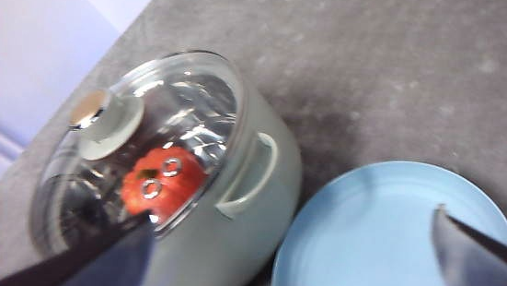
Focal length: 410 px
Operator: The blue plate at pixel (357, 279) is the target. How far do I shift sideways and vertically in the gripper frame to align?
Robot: right: 2.2 in / down: 6.8 in
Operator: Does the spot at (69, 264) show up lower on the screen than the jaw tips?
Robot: yes
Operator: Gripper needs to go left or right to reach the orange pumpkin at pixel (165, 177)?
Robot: left
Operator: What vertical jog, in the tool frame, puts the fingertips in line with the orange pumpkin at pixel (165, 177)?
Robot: down: 4.1 in
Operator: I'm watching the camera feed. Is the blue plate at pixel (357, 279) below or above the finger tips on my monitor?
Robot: below
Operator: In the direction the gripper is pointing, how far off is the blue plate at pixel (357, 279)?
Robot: 7.1 in
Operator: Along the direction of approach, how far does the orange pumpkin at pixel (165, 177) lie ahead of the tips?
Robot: 9.5 in
